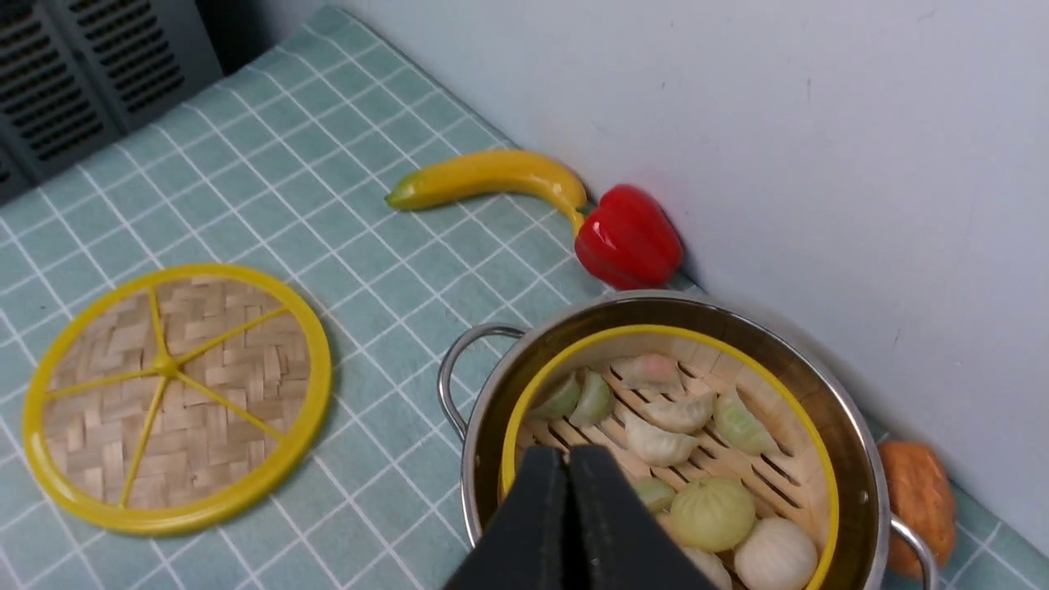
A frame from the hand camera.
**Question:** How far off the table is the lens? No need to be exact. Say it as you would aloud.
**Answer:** Fifty-three centimetres.

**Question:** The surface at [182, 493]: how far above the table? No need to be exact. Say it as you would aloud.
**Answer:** Two centimetres.

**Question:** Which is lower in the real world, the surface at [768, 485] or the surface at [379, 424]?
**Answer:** The surface at [379, 424].

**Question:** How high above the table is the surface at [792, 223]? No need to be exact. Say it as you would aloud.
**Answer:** Twelve centimetres.

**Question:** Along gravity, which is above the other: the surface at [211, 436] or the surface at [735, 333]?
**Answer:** The surface at [735, 333].

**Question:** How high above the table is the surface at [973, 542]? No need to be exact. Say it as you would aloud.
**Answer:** Zero centimetres.

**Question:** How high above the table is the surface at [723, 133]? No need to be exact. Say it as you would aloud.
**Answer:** Fifteen centimetres.

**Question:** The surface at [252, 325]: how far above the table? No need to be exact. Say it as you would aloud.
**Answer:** Three centimetres.

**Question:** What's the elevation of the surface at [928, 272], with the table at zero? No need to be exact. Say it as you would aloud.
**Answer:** Fifteen centimetres.

